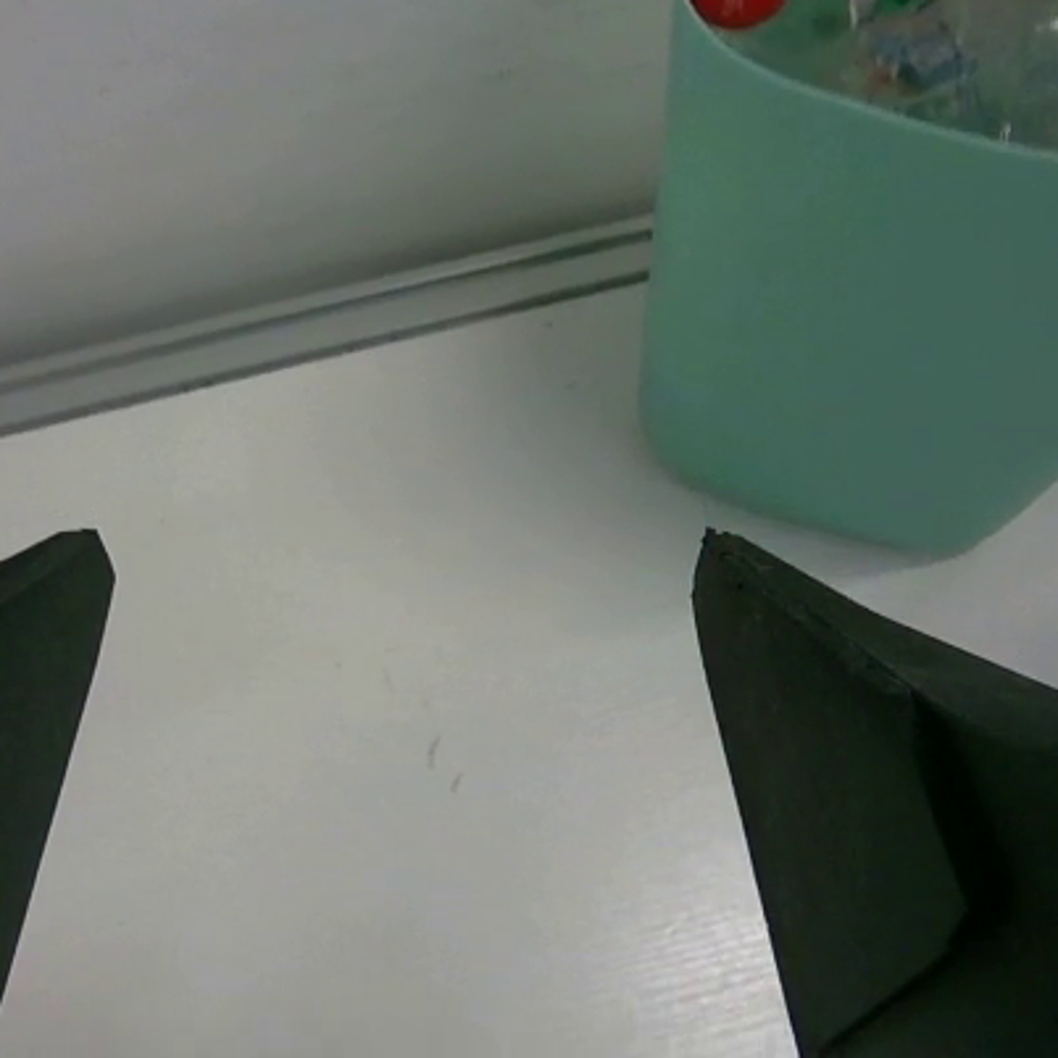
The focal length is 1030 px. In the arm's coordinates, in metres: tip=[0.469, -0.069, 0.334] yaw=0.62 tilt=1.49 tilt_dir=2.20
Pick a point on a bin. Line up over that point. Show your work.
Bin: pixel (901, 322)
Going straight down, the gripper lands at: (474, 938)
Offset right in the image ≈ 0.149 m
Offset up in the image ≈ 0.147 m
Image right, in the arm's axes = (cos(yaw), sin(yaw)) = (cos(0.62), sin(0.62)) = (0.814, 0.581)
Image up, in the arm's axes = (-sin(yaw), cos(yaw)) = (-0.581, 0.814)
Move = offset right · image right + offset up · image up = 0.149 · (0.814, 0.581) + 0.147 · (-0.581, 0.814) = (0.036, 0.206) m
New position = tip + move = (0.469, -0.069) + (0.036, 0.206) = (0.505, 0.137) m
Length of the move = √(0.036² + 0.206²) = 0.209 m
Already lined up (within 0.02 m)? 0.209 ≥ 0.02, so no
